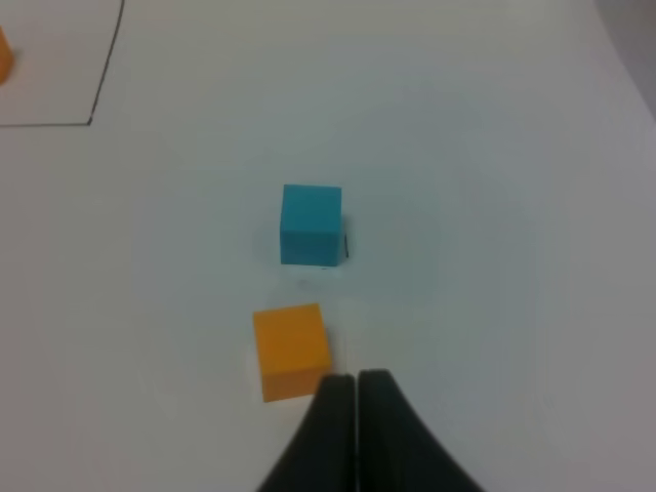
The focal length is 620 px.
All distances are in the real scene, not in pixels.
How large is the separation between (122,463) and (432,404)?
185 millimetres

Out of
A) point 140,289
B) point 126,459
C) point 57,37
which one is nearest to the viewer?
point 126,459

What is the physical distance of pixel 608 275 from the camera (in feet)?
1.489

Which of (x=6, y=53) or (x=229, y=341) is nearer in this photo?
(x=229, y=341)

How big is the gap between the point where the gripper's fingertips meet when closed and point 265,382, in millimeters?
249

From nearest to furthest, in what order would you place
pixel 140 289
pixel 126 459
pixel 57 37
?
pixel 126 459 < pixel 140 289 < pixel 57 37

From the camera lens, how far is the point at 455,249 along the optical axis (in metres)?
0.460

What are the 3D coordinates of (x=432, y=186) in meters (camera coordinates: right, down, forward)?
(0.081, -0.049, 0.496)

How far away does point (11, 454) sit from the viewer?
35.6cm

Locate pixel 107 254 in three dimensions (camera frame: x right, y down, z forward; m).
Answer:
(-0.156, 0.005, 0.440)

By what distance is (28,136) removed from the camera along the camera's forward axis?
0.502m

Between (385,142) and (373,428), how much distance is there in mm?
444

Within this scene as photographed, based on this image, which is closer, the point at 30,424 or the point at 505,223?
the point at 30,424

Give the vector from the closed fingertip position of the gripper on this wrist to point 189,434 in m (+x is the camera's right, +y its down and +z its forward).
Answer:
(-0.085, 0.080, 0.249)

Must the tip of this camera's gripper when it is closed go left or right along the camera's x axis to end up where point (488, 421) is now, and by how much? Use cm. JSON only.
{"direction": "right", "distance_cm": 9.4}

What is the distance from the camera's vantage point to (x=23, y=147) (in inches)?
19.48

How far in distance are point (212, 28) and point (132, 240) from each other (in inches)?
10.00

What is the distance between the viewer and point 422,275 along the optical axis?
445 mm

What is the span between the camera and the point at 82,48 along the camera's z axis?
1.863ft

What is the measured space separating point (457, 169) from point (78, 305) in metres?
0.303

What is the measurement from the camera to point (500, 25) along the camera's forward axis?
629mm

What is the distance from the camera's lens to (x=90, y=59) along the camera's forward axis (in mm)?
560

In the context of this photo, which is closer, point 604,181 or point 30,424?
point 30,424

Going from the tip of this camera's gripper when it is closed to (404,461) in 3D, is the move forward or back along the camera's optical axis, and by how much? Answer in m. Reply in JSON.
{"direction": "back", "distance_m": 0.036}

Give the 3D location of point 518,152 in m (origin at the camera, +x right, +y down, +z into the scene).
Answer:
(0.157, -0.079, 0.524)

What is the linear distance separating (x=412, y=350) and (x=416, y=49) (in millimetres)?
319

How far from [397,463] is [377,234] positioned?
38.4 cm
